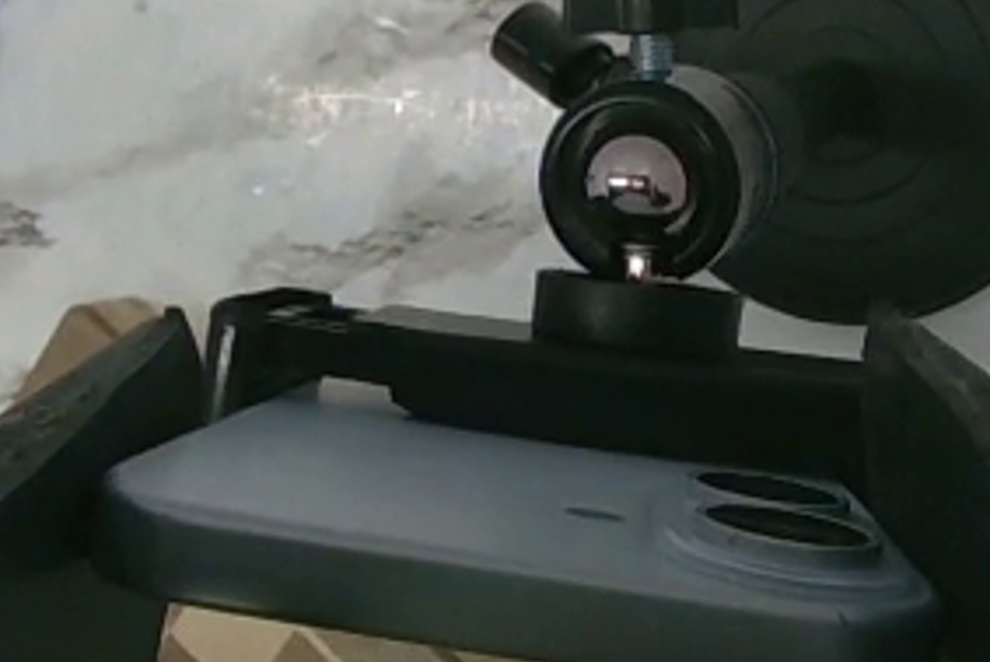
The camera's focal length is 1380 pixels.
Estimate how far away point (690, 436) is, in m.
0.156
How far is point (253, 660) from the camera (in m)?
0.382
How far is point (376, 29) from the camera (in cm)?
39.4
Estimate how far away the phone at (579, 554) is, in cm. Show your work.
True size ~ 6.8 cm
Opposite edges: (111, 477), (936, 614)
Apparent size = sqrt((936 - 111)**2 + (614 - 477)**2) = 836 px
Distance = focal length * true size / apparent size = 1380 * 6.8 / 836 = 11.2 cm
